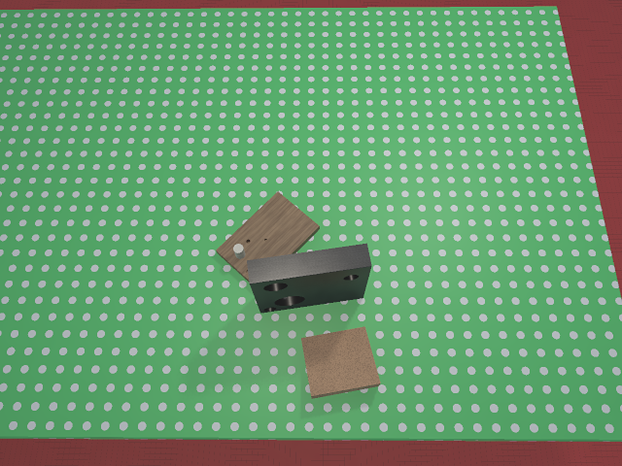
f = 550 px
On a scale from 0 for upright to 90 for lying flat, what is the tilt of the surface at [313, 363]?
approx. 70°
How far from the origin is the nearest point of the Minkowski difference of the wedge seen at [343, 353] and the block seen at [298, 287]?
approx. 4.9 cm
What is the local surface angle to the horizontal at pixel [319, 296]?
approx. 90°
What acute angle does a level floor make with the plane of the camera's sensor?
approx. 23°
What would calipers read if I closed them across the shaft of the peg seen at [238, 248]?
approx. 1.7 cm
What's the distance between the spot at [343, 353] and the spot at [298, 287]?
approx. 14.6 cm
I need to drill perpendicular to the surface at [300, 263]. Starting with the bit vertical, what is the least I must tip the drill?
approx. 0°
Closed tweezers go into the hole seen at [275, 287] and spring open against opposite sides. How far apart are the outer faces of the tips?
approx. 3.6 cm
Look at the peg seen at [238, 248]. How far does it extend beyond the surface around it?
approx. 2.9 cm
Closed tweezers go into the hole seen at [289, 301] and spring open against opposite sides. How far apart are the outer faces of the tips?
approx. 5.0 cm
